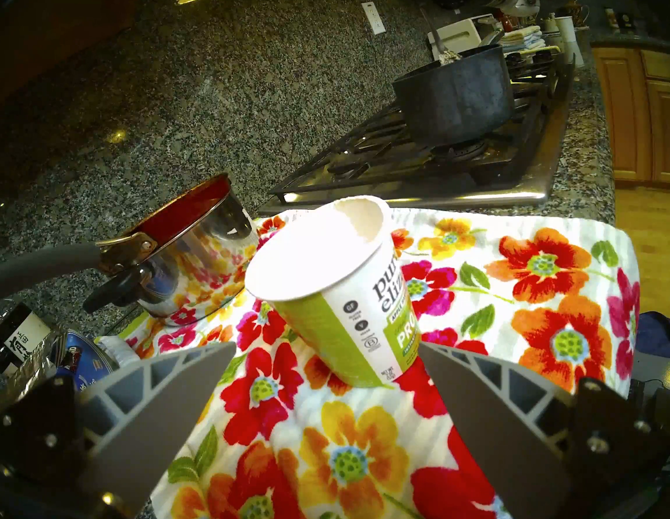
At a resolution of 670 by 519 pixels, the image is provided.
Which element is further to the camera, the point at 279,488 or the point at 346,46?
the point at 346,46

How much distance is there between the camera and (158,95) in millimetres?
486

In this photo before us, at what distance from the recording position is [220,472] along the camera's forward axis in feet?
0.522

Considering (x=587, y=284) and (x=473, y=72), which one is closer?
(x=587, y=284)

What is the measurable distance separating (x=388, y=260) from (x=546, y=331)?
104 mm

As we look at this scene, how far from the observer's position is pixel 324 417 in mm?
166

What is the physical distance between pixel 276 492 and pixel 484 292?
18.1 cm

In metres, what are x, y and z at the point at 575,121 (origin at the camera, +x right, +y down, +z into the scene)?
(0.334, -0.192, 0.335)

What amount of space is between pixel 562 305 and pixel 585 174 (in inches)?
7.09

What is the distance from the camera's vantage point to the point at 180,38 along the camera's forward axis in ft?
1.611

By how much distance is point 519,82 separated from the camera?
518mm

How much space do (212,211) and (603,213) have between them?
1.218ft

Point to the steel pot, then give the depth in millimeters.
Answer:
[194,261], 303 millimeters

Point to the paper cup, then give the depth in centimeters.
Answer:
[339, 293], 12.2 centimeters

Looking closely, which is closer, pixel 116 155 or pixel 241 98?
pixel 116 155

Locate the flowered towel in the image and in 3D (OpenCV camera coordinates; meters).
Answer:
(358, 442), at (0.013, 0.101, 0.146)

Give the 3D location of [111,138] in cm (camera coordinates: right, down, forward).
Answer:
(-40.0, -22.2, 44.1)

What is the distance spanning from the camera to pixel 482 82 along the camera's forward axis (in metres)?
0.296

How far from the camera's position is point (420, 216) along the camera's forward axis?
0.298 meters

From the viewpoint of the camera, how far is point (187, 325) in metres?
0.335
